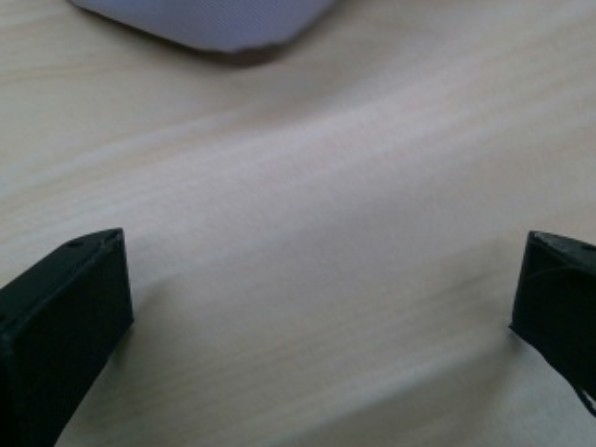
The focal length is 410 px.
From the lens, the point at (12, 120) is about 12.8 cm away.
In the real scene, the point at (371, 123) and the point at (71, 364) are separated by 10.9 cm, point to point.
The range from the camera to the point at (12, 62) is 13.8 cm.
